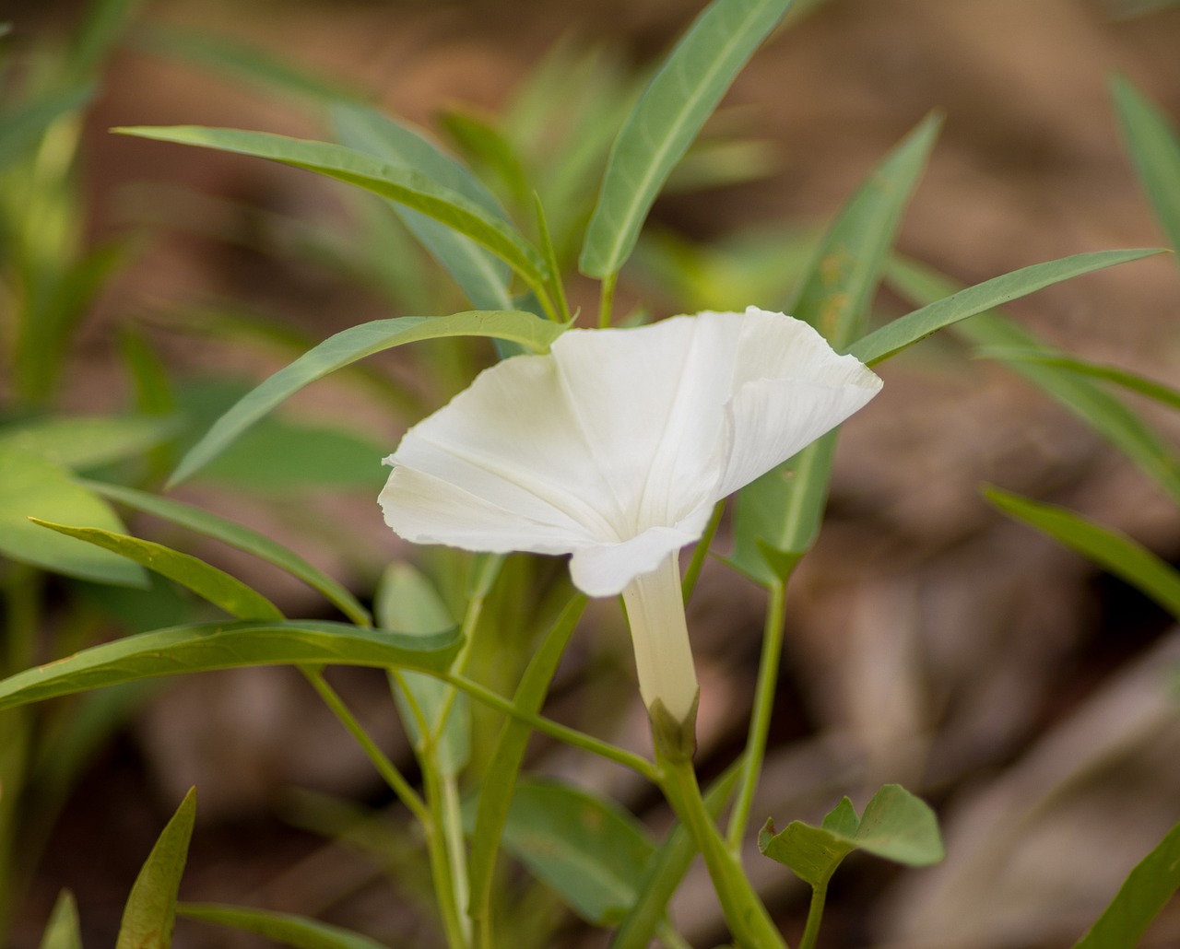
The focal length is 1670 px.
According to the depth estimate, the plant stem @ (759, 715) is 18.6 centimetres from the camera.
